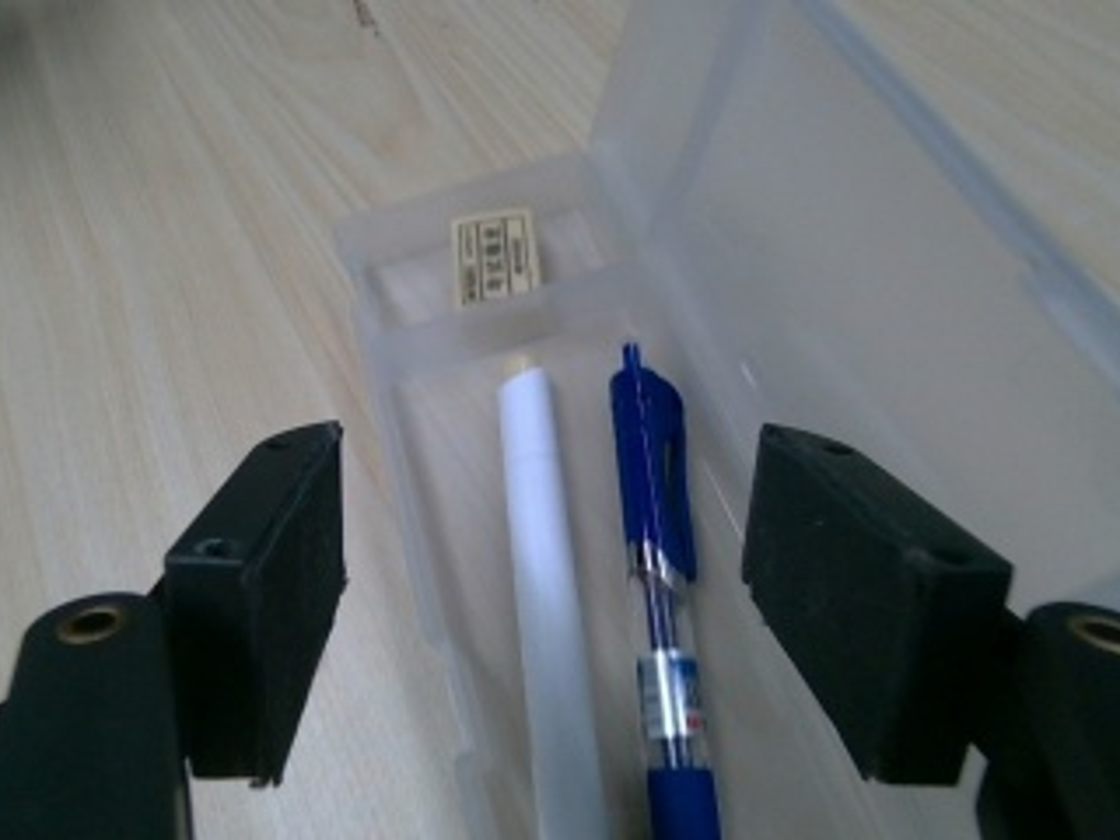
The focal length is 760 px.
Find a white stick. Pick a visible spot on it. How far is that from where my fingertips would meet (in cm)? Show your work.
Where the fingertips would meet: at (531, 464), depth ≈ 11.2 cm
White stick: at (554, 579), depth ≈ 15.7 cm
Ahead = object depth - fingertip depth = 15.7 - 11.2 = 4.5 cm
Right of the fingertips ≈ 0.8 cm
Down from the fingertips ≈ 2.6 cm
Straight-line distance = √(ahead² + right² + down²) = √(4.5² + 0.8² + 2.6²) = 5.3 cm
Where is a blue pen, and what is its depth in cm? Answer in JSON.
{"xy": [659, 579], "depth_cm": 15.4}
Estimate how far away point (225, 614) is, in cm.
6.9
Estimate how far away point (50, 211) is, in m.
0.26
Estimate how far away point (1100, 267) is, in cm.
18.6
